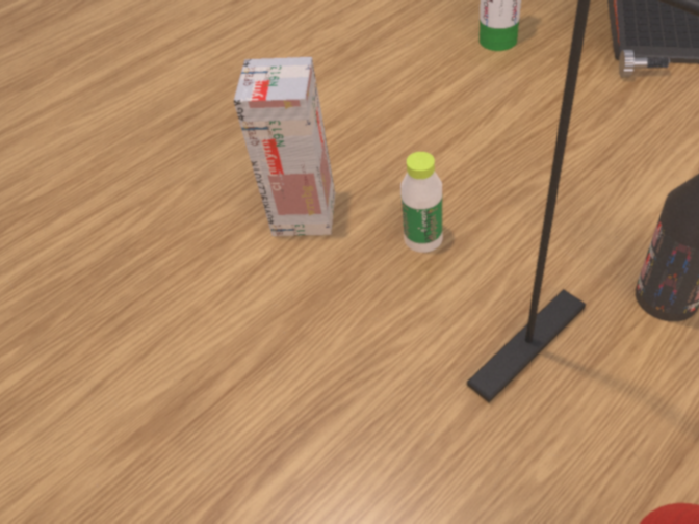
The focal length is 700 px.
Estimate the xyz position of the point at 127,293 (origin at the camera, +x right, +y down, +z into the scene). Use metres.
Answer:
(-0.259, 0.037, 0.832)

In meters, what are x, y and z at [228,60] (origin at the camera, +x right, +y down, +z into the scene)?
(-0.192, -0.320, 1.121)

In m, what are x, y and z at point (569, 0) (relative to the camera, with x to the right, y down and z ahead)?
(0.365, -0.434, 1.139)

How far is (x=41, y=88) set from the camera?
3.676 feet

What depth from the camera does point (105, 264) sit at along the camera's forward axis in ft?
2.840

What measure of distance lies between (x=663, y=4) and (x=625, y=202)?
1.452 feet

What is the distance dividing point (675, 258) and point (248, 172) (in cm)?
54.8

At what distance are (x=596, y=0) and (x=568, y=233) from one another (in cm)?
52.7

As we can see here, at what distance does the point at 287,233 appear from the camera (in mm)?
860

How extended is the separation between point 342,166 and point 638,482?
529 millimetres

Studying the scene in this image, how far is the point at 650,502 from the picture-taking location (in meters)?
0.609

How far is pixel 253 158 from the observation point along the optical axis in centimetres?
76.9

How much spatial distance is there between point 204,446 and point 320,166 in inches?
12.74

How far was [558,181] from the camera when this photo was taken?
539mm

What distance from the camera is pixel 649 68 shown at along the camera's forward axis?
0.981 m

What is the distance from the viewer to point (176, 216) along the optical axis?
90.6 cm

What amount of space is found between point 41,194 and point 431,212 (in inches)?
21.14

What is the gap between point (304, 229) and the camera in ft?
2.798
